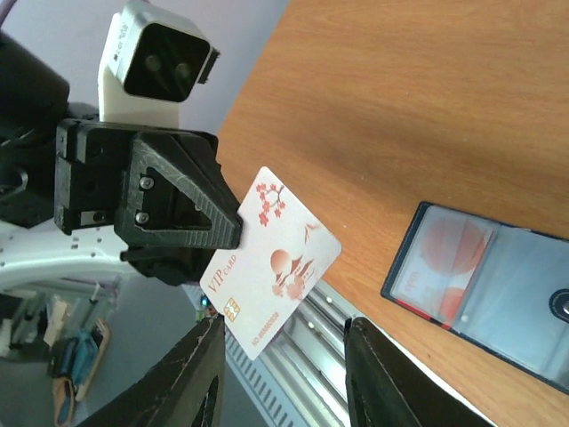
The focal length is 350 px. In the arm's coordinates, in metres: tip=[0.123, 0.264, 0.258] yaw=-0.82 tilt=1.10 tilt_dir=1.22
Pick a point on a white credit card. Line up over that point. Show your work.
White credit card: pixel (255, 282)
Going straight down, the gripper lands at: (507, 368)
Gap right in the image ≈ -0.053 m
Gap up in the image ≈ 0.032 m
Image right, in the arm's axes = (cos(yaw), sin(yaw)) = (cos(-0.82), sin(-0.82)) = (0.682, -0.731)
Image up, in the arm's axes = (-sin(yaw), cos(yaw)) = (0.731, 0.682)
Move = gap right * image right + gap up * image up = -0.053 * (0.682, -0.731) + 0.032 * (0.731, 0.682) = (-0.013, 0.061) m
Goal = tip + move = (0.123, 0.264) + (-0.013, 0.061) = (0.110, 0.325) m
Length of the move = sqrt((-0.013)^2 + 0.061^2) = 0.062 m
Lined up already (within 0.02 m)? 0.062 >= 0.02, so no
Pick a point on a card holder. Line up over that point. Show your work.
Card holder: pixel (486, 279)
Going straight down, the gripper lands at: (507, 368)
Gap right in the image ≈ 0.003 m
Gap up in the image ≈ 0.065 m
Image right, in the arm's axes = (cos(yaw), sin(yaw)) = (cos(-0.82), sin(-0.82)) = (0.682, -0.731)
Image up, in the arm's axes = (-sin(yaw), cos(yaw)) = (0.731, 0.682)
Move = gap right * image right + gap up * image up = 0.003 * (0.682, -0.731) + 0.065 * (0.731, 0.682) = (0.050, 0.042) m
Goal = tip + move = (0.123, 0.264) + (0.050, 0.042) = (0.173, 0.306) m
Length of the move = sqrt(0.050^2 + 0.042^2) = 0.065 m
Lined up already (within 0.02 m)? 0.065 >= 0.02, so no
